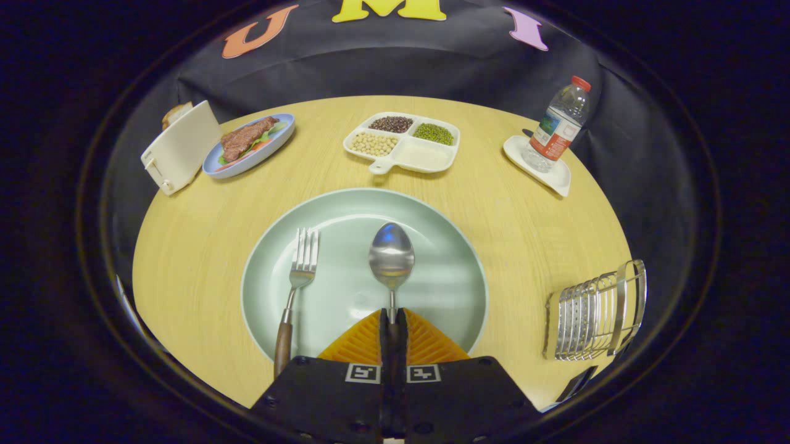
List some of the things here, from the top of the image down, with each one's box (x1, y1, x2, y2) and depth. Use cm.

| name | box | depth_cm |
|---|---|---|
| white divided dish | [343, 112, 460, 175] | 25.1 |
| small white plate | [504, 136, 571, 197] | 26.1 |
| light green plate | [241, 189, 488, 359] | 15.5 |
| fork with wooden handle | [274, 228, 319, 378] | 16.1 |

